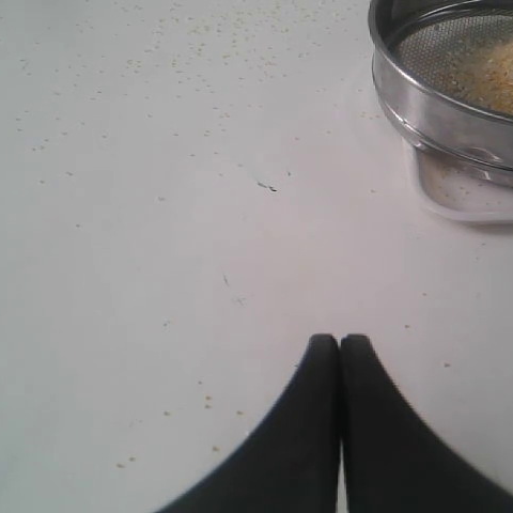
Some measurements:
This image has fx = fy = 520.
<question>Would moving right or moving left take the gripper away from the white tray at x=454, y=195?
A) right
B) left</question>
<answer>B) left</answer>
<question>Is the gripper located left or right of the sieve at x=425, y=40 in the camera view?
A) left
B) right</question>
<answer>A) left</answer>
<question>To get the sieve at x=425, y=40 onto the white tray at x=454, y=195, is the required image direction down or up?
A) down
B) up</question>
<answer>A) down</answer>
